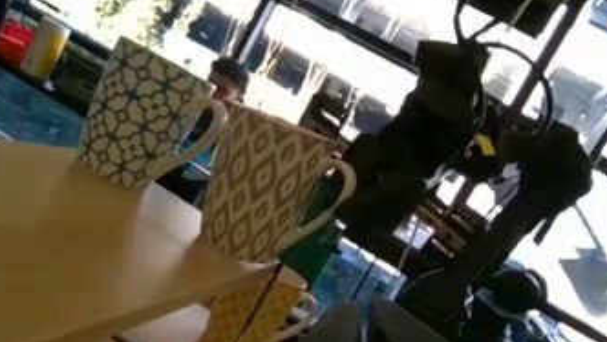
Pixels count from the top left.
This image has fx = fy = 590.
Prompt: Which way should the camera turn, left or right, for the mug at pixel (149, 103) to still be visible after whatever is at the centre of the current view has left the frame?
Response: Left.

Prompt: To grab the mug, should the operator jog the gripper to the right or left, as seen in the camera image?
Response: Left.

